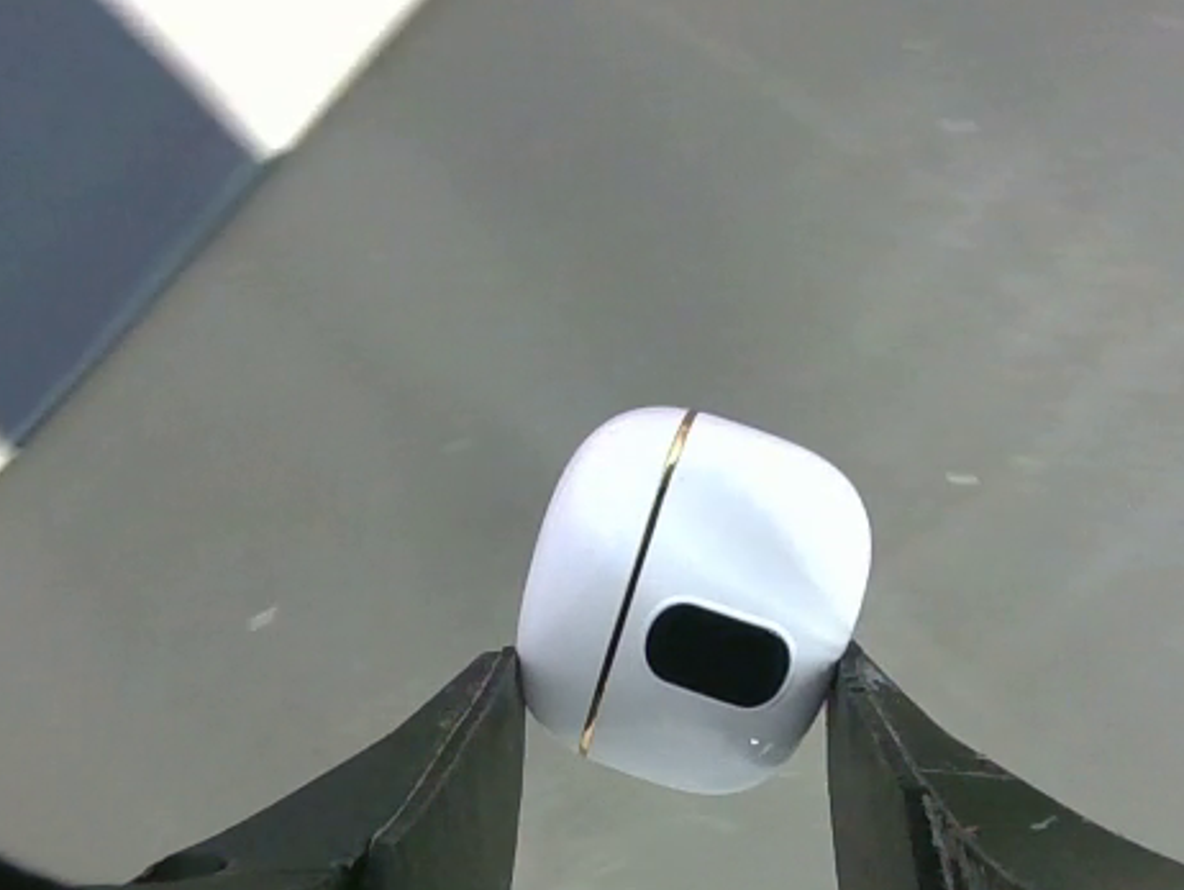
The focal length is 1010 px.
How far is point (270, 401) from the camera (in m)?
0.229
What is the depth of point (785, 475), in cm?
13.1
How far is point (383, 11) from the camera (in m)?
0.211
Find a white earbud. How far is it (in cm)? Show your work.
Location: (703, 547)
Edges: (629, 773), (750, 430)
Apparent span = √((750 − 629)² + (773 − 430)²) = 364 px
Real span ≈ 5.1 cm
Distance from the camera = focal length × real span / apparent span = 1010 × 5.1 / 364 = 14.2 cm
